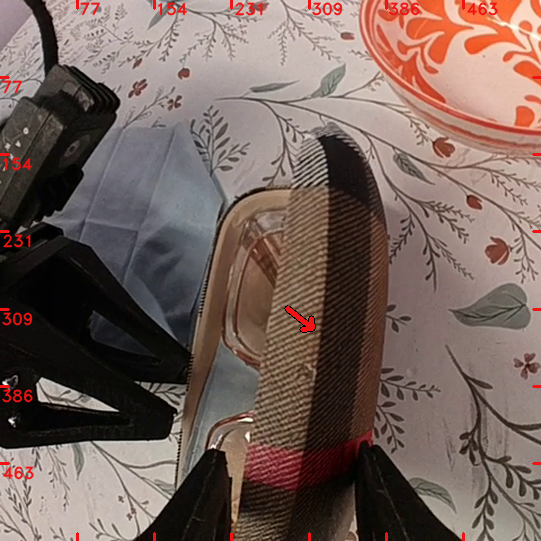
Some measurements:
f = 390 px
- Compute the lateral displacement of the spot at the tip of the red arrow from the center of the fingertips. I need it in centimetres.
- Right 0.4cm.
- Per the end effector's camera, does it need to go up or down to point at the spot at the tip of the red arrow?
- Up.
